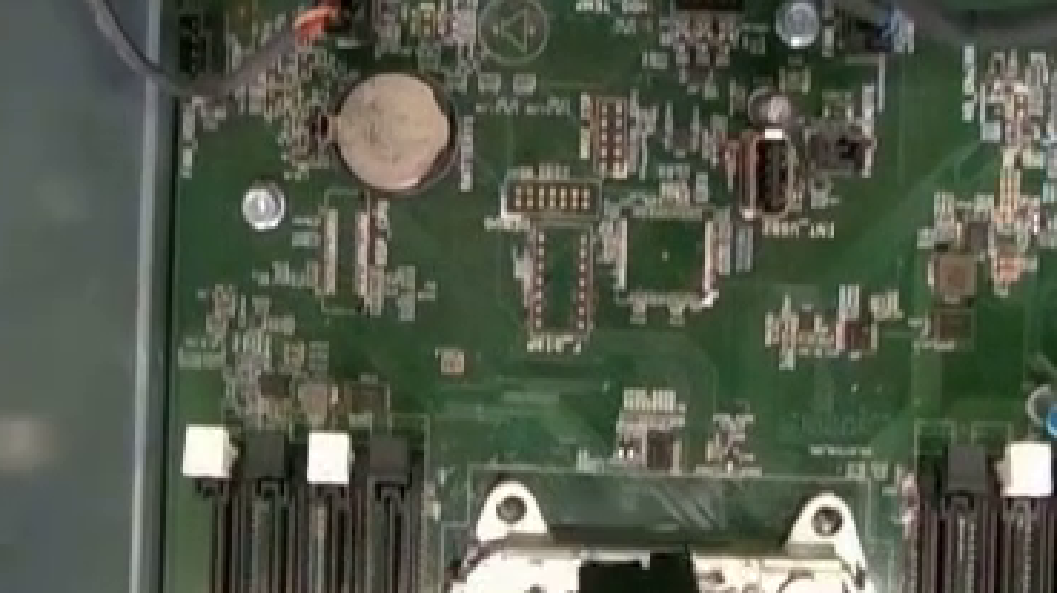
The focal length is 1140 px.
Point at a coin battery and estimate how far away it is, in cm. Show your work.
Position in the image: (391, 136)
Opposite edges: (352, 88), (435, 171)
Apparent span = sqrt((435 - 352)^2 + (171 - 88)^2) = 117 px
Physical span ≈ 2.1 cm
Depth = focal length * physical span / apparent span = 1140 * 2.1 / 117 = 20.5 cm
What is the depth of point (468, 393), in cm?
20.3
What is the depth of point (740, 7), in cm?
19.8
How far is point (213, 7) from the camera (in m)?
0.204
